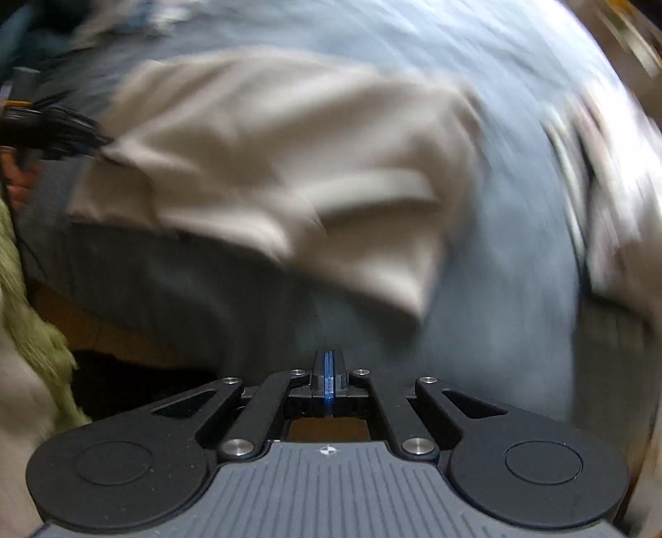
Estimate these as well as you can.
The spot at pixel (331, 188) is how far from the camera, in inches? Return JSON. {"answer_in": 11.2}
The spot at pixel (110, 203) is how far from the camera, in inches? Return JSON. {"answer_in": 11.5}
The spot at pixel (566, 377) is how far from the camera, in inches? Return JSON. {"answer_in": 11.2}
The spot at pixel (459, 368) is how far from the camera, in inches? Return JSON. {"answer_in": 11.1}
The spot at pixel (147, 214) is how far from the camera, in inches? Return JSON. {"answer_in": 11.5}
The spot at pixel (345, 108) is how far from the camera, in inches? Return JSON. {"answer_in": 11.5}
